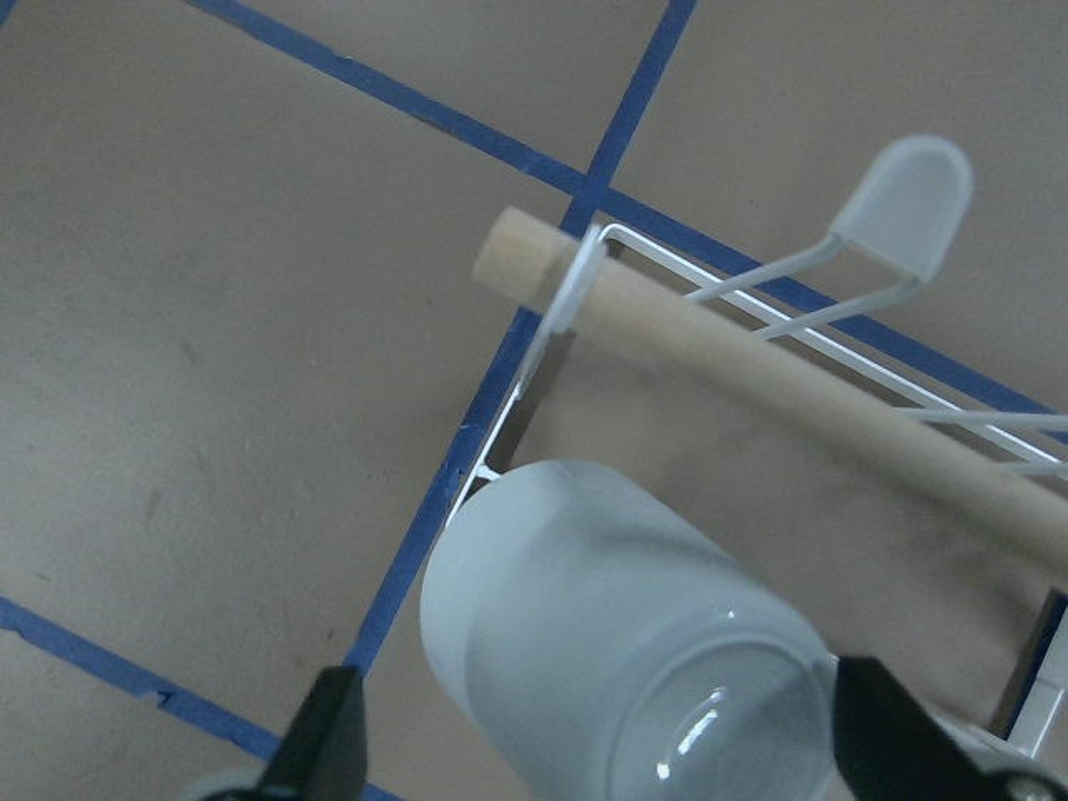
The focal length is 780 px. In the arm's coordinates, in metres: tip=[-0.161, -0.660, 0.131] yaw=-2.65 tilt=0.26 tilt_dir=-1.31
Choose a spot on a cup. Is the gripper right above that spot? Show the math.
Cup: at (618, 651)
Spot straight below the gripper: (594, 679)
Offset right in the image ≈ 0.001 m
Offset up in the image ≈ 0.011 m
Image right, in the arm's axes = (cos(yaw), sin(yaw)) = (cos(-2.65), sin(-2.65)) = (-0.882, -0.472)
Image up, in the arm's axes = (-sin(yaw), cos(yaw)) = (0.472, -0.882)
Move = offset right × image right + offset up × image up = 0.001 × (-0.882, -0.472) + 0.011 × (0.472, -0.882) = (0.004, -0.010) m
New position = tip + move = (-0.161, -0.660) + (0.004, -0.010) = (-0.157, -0.670) m
Length of the move = √(0.004² + (-0.010)²) = 0.011 m
Lined up (within 0.02 m)? 0.011 < 0.02, so yes
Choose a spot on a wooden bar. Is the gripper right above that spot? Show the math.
Wooden bar: at (785, 376)
Spot straight below the gripper: (594, 679)
Offset right in the image ≈ 0.024 m
Offset up in the image ≈ 0.054 m
Image right, in the arm's axes = (cos(yaw), sin(yaw)) = (cos(-2.65), sin(-2.65)) = (-0.882, -0.472)
Image up, in the arm's axes = (-sin(yaw), cos(yaw)) = (0.472, -0.882)
Move = offset right × image right + offset up × image up = 0.024 × (-0.882, -0.472) + 0.054 × (0.472, -0.882) = (0.004, -0.059) m
New position = tip + move = (-0.161, -0.660) + (0.004, -0.059) = (-0.157, -0.719) m
Length of the move = √(0.004² + (-0.059)²) = 0.059 m
Lined up (within 0.02 m)? 0.059 ≥ 0.02, so no
